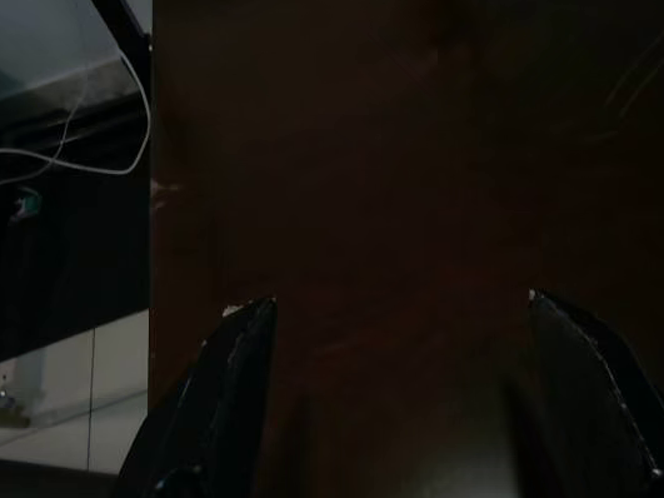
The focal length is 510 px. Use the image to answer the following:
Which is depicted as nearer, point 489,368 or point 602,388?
point 602,388

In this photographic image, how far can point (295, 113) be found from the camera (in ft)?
0.804

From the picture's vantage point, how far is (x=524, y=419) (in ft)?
0.456

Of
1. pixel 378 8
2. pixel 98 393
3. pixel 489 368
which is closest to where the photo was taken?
pixel 489 368

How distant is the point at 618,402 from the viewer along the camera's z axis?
0.072 m

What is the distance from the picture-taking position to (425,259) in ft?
0.582

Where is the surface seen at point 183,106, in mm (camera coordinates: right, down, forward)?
(-75, -73, 270)

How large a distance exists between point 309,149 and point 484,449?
14.2cm

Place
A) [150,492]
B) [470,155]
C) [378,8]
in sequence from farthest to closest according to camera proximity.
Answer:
[378,8], [470,155], [150,492]

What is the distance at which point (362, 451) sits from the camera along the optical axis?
0.475ft

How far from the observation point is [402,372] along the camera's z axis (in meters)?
0.155

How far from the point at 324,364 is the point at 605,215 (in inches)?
4.21

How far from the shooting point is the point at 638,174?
178 mm

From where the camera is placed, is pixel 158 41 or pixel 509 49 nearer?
pixel 509 49

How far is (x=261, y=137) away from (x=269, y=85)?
4.0cm

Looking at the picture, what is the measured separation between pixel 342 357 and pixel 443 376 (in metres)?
0.032

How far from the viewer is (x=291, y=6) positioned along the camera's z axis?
31.3cm

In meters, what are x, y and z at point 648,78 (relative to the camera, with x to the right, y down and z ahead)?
(0.131, -0.071, 0.206)

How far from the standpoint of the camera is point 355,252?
0.187 meters

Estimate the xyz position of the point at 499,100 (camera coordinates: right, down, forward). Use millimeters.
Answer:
(73, -64, 218)

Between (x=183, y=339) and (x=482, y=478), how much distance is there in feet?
0.349

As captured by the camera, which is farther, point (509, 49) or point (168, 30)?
point (168, 30)
